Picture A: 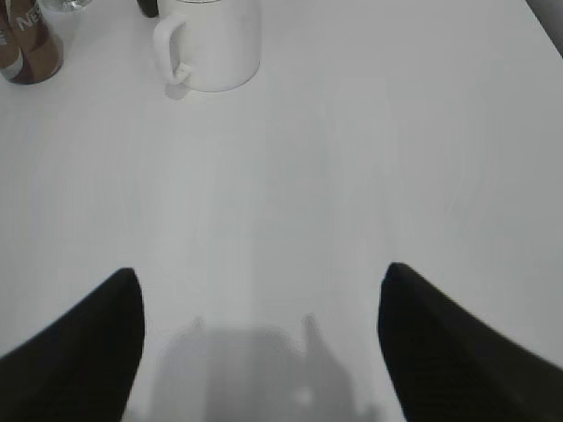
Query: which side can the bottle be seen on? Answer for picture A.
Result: left
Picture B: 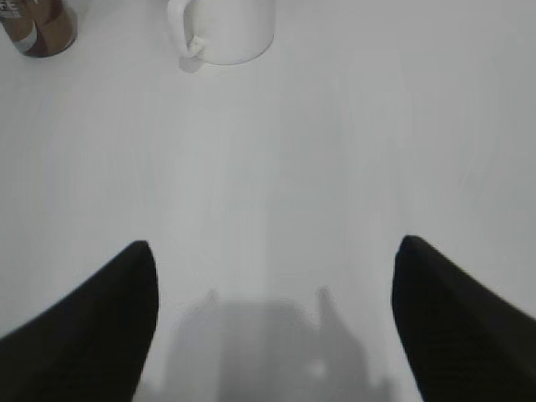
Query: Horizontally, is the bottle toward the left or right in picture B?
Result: left
